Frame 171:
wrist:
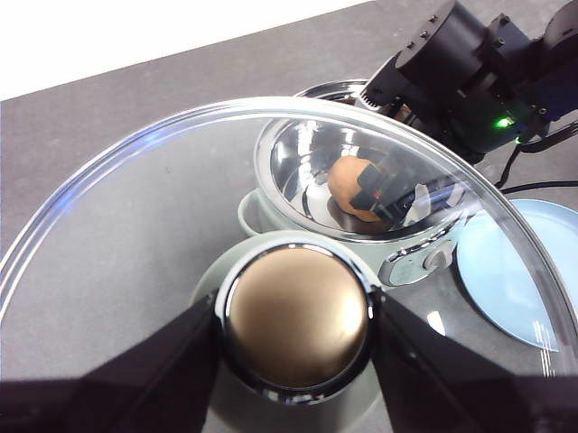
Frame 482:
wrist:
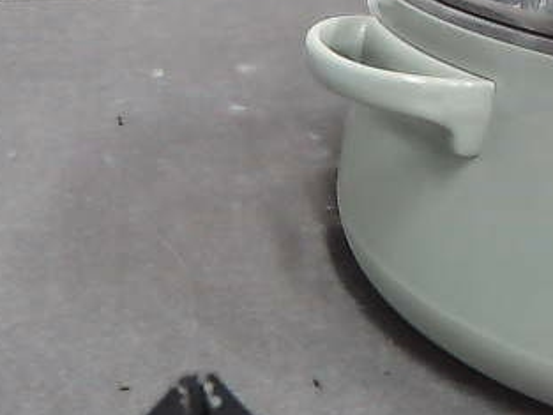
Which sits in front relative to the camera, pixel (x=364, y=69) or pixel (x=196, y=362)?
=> Pixel (x=364, y=69)
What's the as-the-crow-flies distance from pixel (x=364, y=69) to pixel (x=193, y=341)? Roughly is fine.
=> 5 in
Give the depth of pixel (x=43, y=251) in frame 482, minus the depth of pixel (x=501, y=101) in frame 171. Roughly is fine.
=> 3 in
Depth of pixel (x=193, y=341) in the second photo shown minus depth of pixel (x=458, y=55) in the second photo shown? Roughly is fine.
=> 3 in
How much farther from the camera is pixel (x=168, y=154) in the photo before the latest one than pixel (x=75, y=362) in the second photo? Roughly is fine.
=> 13 in
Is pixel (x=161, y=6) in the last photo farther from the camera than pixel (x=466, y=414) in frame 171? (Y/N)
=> Y
